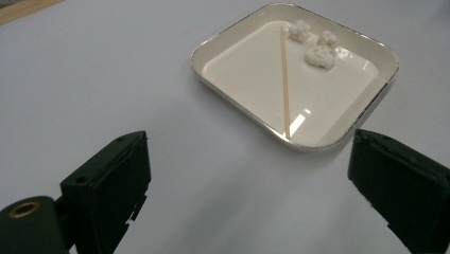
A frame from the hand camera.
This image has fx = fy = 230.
* **the lumps located at (318, 56) width across:** 1.9cm
* **the lumps located at (318, 56) length:** 2.7cm
* **the dish located at (249, 68) camera distance:** 22.4cm
* **depth at the skewer located at (286, 79):** 21.3cm
